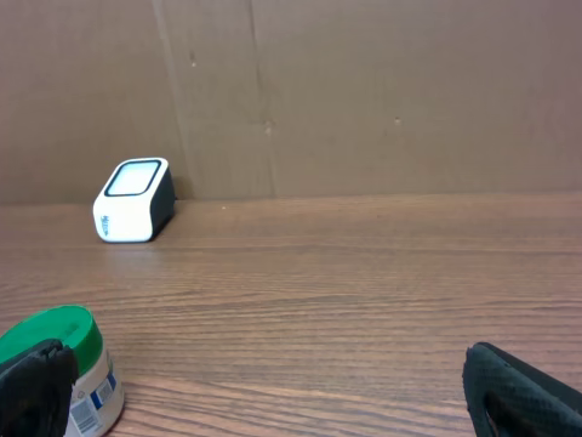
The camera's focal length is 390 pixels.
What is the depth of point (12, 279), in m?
0.513
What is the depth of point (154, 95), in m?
0.627
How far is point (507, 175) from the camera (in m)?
0.565
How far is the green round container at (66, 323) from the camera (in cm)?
27.2
